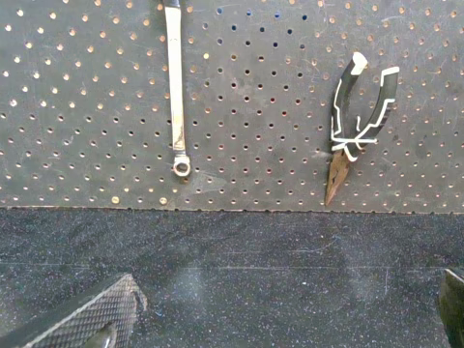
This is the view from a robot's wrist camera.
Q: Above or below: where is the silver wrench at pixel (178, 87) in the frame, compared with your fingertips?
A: above
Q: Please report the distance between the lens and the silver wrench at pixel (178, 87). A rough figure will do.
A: 30 cm
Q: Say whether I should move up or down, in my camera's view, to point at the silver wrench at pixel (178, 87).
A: up
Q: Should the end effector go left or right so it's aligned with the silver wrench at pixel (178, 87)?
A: left
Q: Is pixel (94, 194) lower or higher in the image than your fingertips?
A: higher
